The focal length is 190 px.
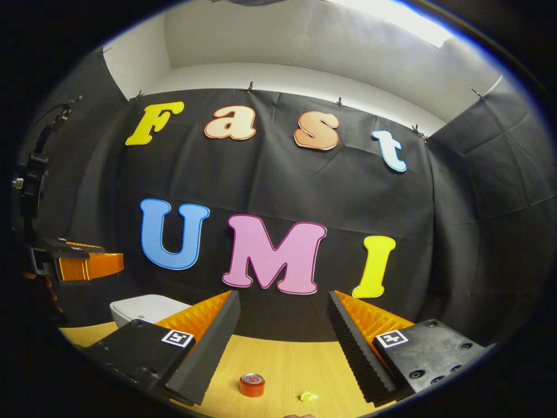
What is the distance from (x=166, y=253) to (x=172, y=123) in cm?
65.1

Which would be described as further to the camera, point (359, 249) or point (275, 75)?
point (275, 75)

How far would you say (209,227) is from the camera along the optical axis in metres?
0.613

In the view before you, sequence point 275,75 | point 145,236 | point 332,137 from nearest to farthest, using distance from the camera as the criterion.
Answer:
1. point 145,236
2. point 332,137
3. point 275,75

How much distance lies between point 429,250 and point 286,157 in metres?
0.815

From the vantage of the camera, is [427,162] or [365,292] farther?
[427,162]

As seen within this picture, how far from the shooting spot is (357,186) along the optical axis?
666 mm

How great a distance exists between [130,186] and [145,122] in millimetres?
392

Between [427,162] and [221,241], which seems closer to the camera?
[221,241]

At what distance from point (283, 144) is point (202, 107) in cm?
47.5

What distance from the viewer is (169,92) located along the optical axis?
71.4cm

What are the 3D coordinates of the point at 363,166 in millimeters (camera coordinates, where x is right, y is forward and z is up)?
(351, 694, 199)

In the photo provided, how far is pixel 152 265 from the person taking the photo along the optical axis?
589mm

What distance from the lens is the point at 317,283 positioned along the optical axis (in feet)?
1.948

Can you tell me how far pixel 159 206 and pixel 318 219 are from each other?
599mm

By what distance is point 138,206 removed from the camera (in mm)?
606

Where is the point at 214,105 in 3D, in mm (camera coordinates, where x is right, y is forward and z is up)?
(-312, 739, 578)

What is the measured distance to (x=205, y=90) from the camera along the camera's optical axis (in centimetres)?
74.4

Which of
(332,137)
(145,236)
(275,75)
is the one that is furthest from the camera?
(275,75)

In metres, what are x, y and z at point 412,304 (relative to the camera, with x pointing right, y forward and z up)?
(0.648, 0.605, -0.515)

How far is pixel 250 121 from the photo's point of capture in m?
0.733

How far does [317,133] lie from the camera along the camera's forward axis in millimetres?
729

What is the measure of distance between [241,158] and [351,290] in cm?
70.6
